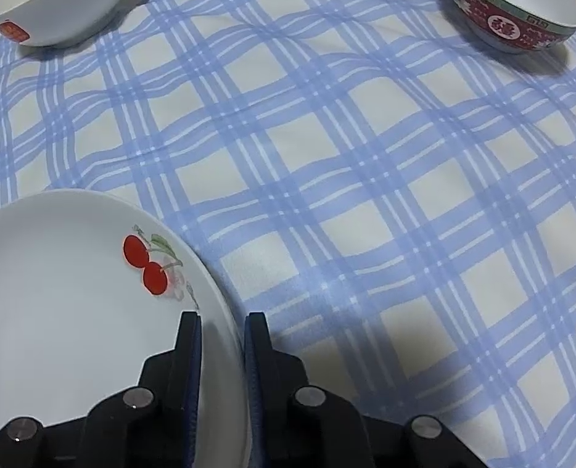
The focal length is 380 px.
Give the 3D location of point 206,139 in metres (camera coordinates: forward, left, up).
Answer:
(0.189, 0.041, 0.049)

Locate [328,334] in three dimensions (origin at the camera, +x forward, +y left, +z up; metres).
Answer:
(0.152, -0.017, -0.041)

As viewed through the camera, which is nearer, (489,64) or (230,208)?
(230,208)

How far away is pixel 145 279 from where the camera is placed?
0.479 ft

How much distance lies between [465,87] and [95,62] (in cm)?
24.5

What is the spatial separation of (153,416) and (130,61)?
0.23 m

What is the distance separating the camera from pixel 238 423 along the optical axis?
112 millimetres

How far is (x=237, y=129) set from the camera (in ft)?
0.63

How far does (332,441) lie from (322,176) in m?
0.13

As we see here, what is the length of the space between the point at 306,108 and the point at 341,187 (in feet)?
0.16

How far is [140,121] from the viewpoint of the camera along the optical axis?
0.20 metres

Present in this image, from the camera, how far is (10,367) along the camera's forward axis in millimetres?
143

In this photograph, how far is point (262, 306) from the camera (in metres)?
0.16

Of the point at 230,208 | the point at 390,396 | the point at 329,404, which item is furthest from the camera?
the point at 230,208

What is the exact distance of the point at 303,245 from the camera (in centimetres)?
16.5

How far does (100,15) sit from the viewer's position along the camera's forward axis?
0.23 meters

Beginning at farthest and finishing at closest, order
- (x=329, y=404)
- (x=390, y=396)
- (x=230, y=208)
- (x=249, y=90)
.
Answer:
(x=249, y=90)
(x=230, y=208)
(x=390, y=396)
(x=329, y=404)

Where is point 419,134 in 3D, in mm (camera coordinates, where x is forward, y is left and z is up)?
(183, -69, 50)

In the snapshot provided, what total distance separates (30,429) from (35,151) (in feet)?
0.64

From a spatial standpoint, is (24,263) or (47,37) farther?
(47,37)

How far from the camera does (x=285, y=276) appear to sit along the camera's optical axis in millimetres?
159

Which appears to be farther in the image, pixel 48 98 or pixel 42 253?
pixel 48 98

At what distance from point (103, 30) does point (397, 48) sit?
222 millimetres
